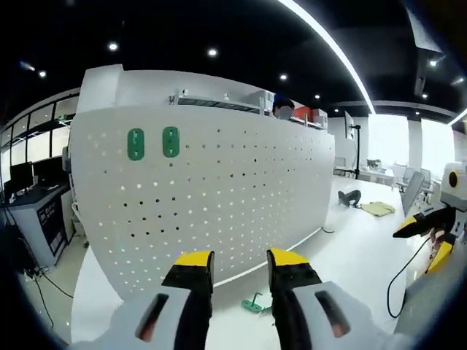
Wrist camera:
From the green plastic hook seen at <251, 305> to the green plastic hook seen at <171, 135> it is thirty-four centimetres.
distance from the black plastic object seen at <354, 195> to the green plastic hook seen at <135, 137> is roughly one hundred six centimetres
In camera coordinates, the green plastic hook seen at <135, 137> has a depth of seventeen centimetres.
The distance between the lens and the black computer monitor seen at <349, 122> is one hundred fifty-eight centimetres.
